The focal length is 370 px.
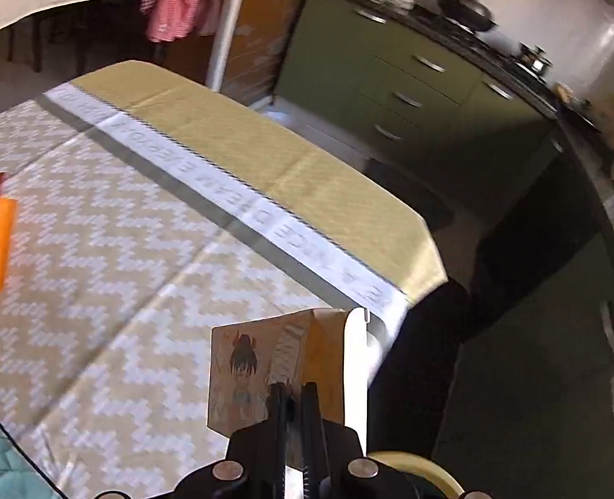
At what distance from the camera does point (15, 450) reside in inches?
6.88

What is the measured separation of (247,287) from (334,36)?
168.7 cm

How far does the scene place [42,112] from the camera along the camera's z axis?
0.410 meters

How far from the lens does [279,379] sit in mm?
128

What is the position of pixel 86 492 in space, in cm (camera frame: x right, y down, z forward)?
(-15.0, 15.9, 17.9)

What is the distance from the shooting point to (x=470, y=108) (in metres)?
1.541

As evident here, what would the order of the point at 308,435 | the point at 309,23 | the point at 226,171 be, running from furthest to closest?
the point at 309,23, the point at 226,171, the point at 308,435

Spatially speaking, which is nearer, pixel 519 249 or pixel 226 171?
pixel 226 171

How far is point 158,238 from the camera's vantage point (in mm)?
334

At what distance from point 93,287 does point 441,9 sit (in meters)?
1.992

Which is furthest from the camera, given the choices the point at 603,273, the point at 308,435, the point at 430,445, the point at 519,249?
the point at 519,249

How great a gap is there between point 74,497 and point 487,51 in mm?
2069

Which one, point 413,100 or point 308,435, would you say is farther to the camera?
point 413,100

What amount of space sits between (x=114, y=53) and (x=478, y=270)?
7.964ft

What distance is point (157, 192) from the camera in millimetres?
370

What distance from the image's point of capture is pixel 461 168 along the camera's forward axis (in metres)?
1.752

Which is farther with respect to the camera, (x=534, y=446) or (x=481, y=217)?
(x=481, y=217)

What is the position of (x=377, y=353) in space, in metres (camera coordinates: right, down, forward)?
(0.067, 0.096, 0.335)

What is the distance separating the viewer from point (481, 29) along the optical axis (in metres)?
1.455

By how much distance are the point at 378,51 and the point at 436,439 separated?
1620 mm

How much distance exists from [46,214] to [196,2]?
123.8 cm

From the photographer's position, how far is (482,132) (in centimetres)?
158.3

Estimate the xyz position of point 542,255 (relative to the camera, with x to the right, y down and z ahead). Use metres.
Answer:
(0.735, -0.009, 0.998)
